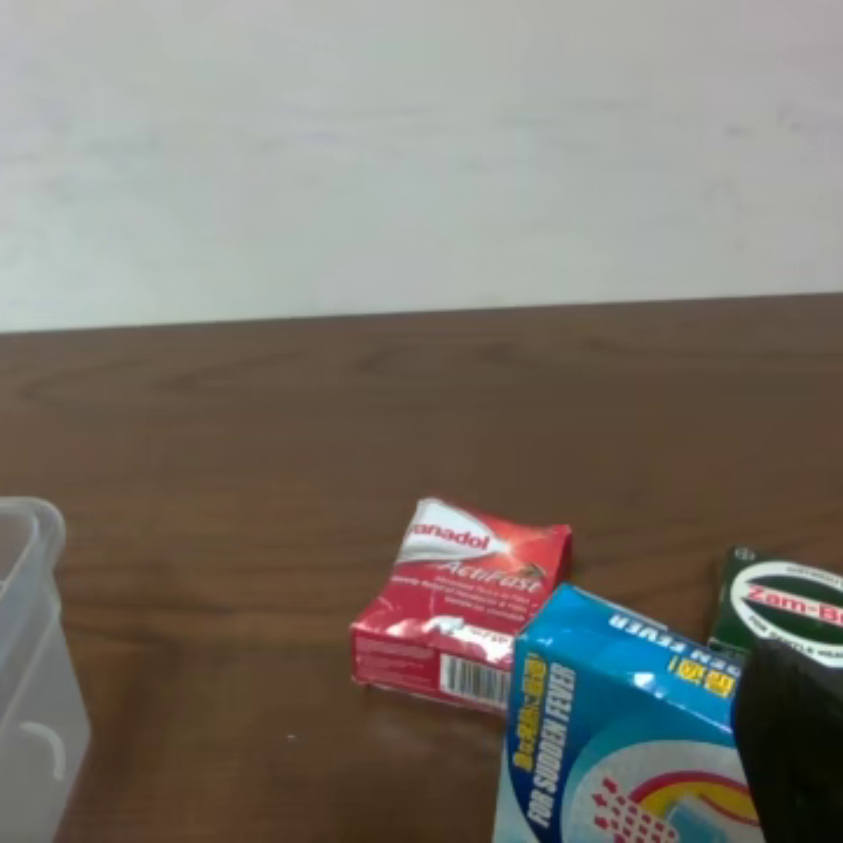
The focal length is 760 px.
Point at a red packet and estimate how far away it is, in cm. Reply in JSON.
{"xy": [462, 602], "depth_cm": 28.5}
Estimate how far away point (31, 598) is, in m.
0.230
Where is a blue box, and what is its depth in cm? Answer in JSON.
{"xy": [626, 727], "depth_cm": 17.6}
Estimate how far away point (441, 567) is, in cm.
30.3
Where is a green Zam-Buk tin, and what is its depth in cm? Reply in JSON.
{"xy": [816, 619], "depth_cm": 28.2}
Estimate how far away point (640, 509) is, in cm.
38.7
